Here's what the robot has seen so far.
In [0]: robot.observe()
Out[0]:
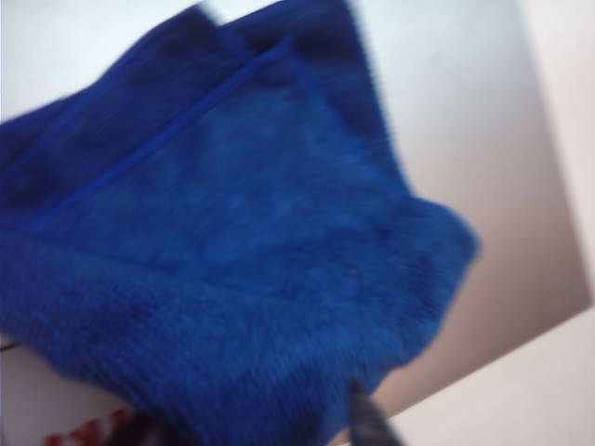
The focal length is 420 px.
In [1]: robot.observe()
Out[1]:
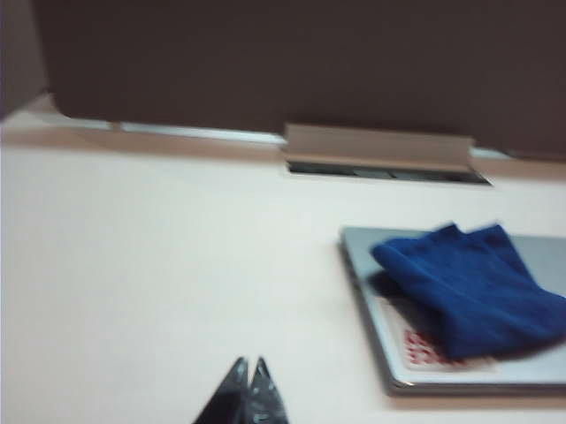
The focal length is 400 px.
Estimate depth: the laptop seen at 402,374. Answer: 326 millimetres.
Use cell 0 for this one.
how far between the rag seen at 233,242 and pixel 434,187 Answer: 121 millimetres.
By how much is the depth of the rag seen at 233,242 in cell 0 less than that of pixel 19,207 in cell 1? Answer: 363 millimetres.
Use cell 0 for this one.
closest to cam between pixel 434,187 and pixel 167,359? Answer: Pixel 167,359.
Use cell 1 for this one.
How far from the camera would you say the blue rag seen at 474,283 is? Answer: 418 millimetres.
